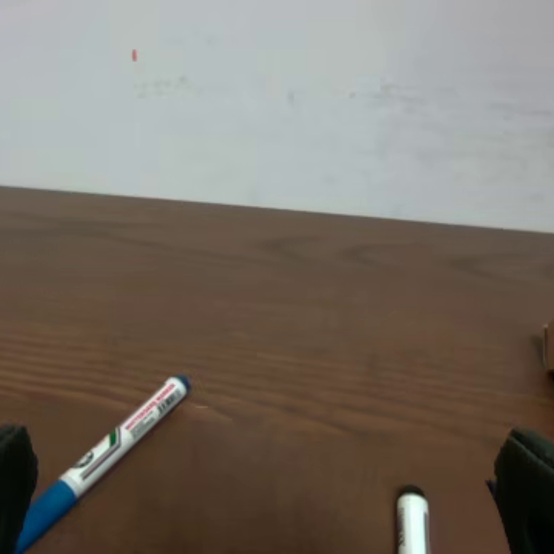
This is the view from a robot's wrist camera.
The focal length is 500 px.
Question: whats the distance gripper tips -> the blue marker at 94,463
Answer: 21.3 centimetres

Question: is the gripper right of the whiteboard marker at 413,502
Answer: No

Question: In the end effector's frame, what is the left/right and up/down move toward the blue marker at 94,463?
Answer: 9.2 centimetres left, 14.1 centimetres down

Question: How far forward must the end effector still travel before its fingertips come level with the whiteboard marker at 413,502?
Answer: 11.1 centimetres

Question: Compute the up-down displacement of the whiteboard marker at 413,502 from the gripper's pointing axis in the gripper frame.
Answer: 14.8 centimetres down

